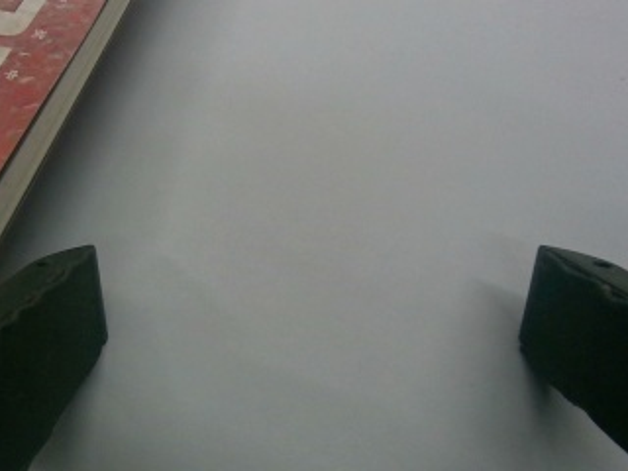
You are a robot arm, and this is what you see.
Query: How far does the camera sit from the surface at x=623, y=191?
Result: 12.2 centimeters
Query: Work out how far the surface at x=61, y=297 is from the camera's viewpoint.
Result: 6.7 centimeters
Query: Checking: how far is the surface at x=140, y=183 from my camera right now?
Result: 11.0 centimeters
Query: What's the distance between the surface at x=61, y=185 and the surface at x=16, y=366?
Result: 6.5 centimeters
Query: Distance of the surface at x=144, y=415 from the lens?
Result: 8.5 centimeters
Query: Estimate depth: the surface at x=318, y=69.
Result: 13.3 centimeters
